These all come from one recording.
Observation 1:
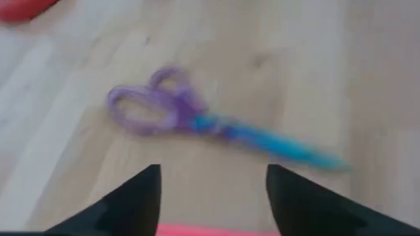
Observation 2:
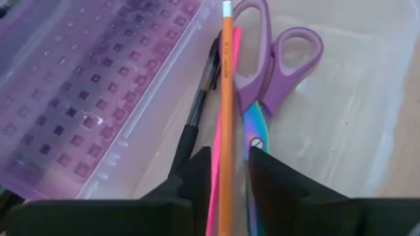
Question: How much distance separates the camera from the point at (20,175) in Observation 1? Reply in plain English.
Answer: It's about 9.2 inches away.

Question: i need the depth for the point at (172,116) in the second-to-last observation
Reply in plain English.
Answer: Depth: 8.9 inches.

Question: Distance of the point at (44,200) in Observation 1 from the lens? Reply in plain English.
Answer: The point at (44,200) in Observation 1 sits about 8.4 inches away.

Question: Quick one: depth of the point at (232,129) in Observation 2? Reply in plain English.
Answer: The point at (232,129) in Observation 2 sits about 5.8 inches away.

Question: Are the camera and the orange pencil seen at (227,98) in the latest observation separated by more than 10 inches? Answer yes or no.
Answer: No

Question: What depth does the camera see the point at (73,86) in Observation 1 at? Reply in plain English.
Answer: It's 11.2 inches away.

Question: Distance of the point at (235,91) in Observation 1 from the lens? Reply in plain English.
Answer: The camera is 9.4 inches from the point at (235,91) in Observation 1.

